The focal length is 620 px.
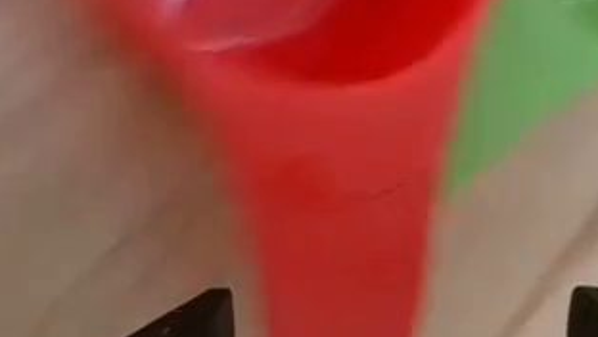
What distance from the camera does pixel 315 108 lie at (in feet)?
0.352

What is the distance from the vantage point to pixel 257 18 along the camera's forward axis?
11.7 centimetres

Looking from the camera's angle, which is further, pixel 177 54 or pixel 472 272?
pixel 472 272

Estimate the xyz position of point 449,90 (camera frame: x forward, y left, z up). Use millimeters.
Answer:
(117, -29, 15)

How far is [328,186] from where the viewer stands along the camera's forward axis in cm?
11.9

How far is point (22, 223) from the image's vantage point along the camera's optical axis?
0.368 feet

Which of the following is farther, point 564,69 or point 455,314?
point 455,314

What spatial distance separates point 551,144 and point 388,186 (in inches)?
2.86

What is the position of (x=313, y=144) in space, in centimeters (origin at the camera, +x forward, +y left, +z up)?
(11.0, -0.3, 0.4)

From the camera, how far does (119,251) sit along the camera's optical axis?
120 mm

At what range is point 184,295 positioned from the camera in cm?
12.5

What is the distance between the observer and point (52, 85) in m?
0.114

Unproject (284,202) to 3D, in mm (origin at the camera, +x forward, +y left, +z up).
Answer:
(120, 3, -7)

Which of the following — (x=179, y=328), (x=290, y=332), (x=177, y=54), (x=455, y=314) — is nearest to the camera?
(x=179, y=328)

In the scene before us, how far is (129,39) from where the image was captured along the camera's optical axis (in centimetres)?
12.0

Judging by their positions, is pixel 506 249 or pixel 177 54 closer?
pixel 177 54

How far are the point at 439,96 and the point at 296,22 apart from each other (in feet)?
0.099

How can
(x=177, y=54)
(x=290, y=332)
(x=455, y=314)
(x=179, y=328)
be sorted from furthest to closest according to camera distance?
(x=455, y=314)
(x=290, y=332)
(x=177, y=54)
(x=179, y=328)

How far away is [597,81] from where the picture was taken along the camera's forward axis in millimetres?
141

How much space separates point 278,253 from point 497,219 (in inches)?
2.72

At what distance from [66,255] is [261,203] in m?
0.037

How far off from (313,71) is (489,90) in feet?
0.144

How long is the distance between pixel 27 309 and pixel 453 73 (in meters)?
0.088
